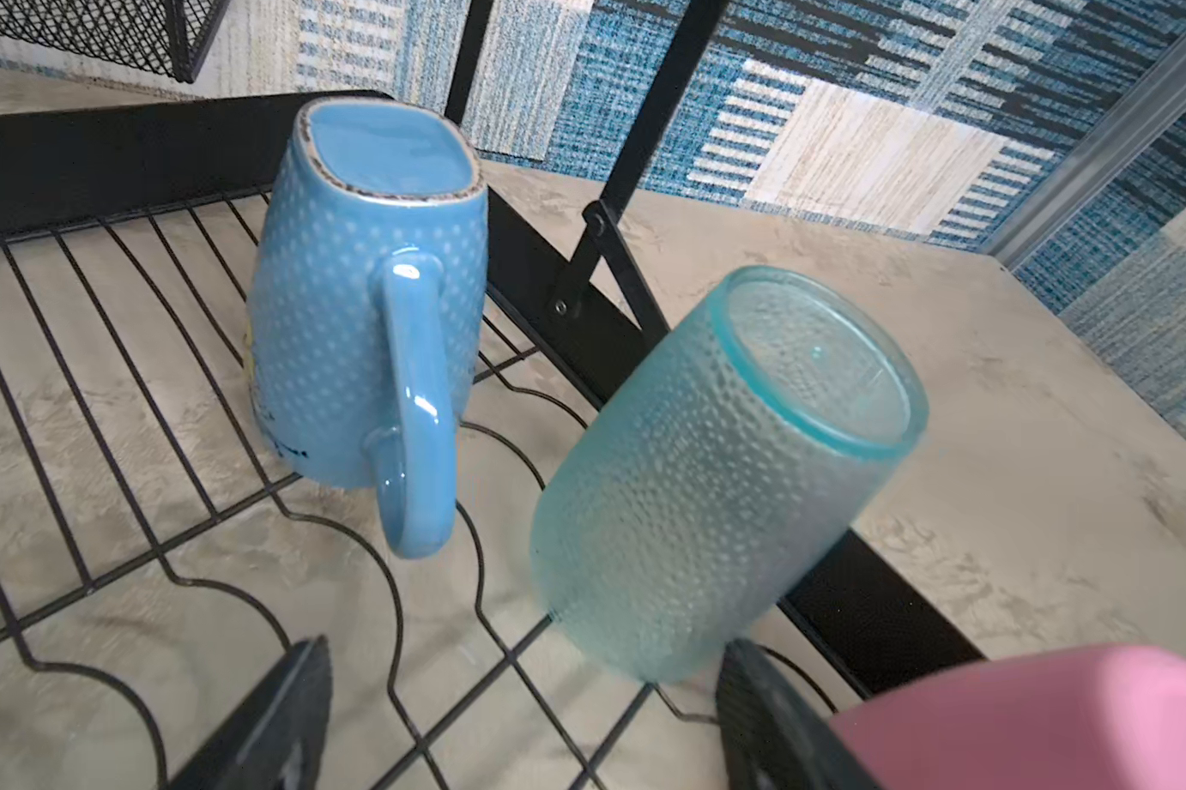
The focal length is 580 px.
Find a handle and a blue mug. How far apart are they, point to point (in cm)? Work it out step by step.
Handle: pixel (414, 450), depth ≈ 15.4 cm
Blue mug: pixel (368, 286), depth ≈ 15.4 cm
Offset across the image ≈ 4.3 cm
Depth offset = 15.4 - 15.4 = 0.0 cm
Straight-line distance = √(offset across the image² + depth offset²) = √(4.3² + 0.0²) = 4.3 cm
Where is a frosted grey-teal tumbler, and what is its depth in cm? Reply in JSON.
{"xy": [723, 472], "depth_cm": 14.1}
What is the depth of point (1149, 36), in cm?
51.5
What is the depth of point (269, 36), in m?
0.384
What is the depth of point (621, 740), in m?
0.188
